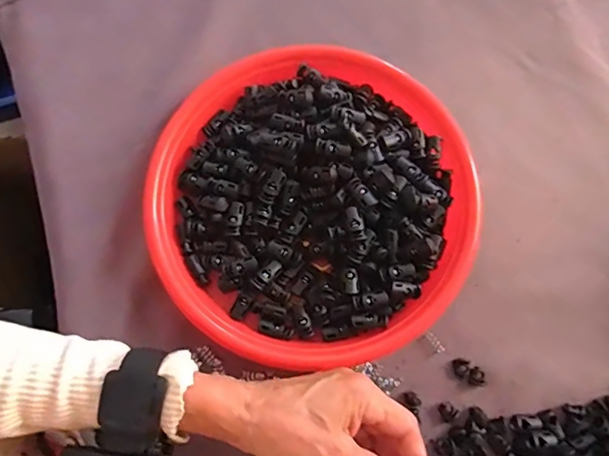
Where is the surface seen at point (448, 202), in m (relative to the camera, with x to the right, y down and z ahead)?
(0.115, -0.021, 0.386)

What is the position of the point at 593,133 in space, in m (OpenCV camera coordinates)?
(0.246, -0.081, 0.411)

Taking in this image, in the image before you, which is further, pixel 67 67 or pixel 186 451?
pixel 67 67

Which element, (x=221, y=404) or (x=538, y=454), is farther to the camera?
(x=538, y=454)

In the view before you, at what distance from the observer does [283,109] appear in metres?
0.384

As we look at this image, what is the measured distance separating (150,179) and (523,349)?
1.052 feet

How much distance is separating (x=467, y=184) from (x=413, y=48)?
14.2 centimetres

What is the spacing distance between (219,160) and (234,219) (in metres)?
0.051

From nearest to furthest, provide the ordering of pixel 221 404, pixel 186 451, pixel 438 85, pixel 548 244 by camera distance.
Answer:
pixel 221 404
pixel 186 451
pixel 548 244
pixel 438 85

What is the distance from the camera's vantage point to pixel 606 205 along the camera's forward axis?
39.3cm

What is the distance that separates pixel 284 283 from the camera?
37.7 cm

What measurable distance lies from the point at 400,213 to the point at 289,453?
186 millimetres

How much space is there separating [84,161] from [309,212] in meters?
0.203

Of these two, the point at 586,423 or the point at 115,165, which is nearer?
the point at 586,423

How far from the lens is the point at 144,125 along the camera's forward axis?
16.37 inches

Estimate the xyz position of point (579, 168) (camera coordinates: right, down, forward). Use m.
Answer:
(0.230, -0.050, 0.406)

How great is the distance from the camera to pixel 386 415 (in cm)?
29.8

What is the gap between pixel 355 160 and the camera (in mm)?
376

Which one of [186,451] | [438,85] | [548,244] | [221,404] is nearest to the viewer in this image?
[221,404]

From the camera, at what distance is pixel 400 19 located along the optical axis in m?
0.435

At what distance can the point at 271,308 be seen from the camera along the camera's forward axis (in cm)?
37.2

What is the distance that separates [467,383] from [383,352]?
0.243 feet

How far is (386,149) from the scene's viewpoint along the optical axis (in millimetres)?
385
